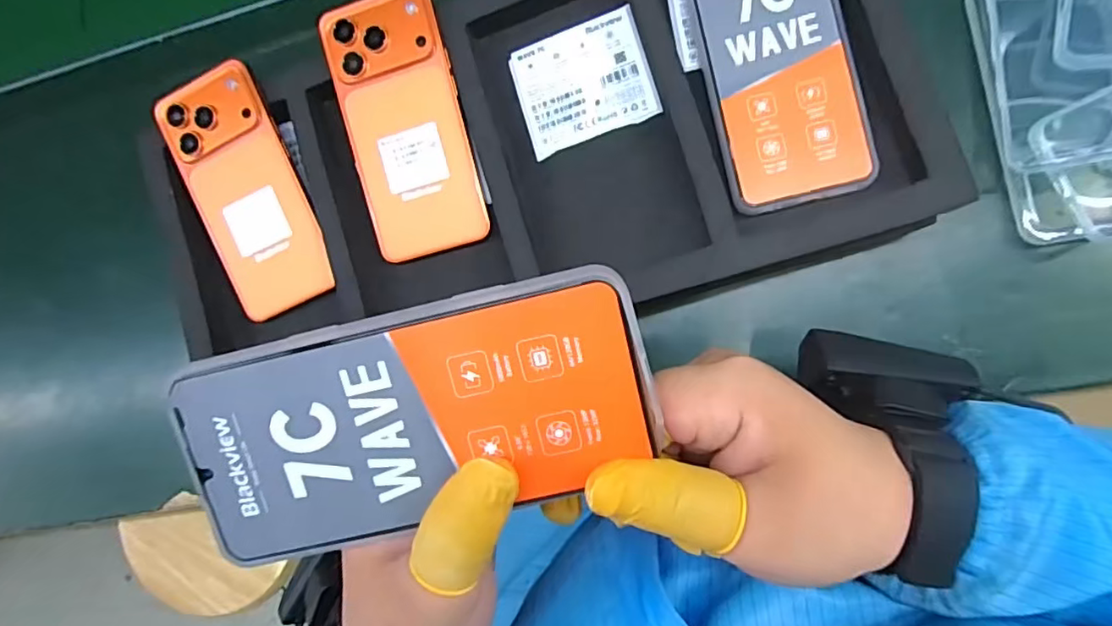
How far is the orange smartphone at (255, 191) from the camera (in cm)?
38.7
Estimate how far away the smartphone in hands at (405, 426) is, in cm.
20.2
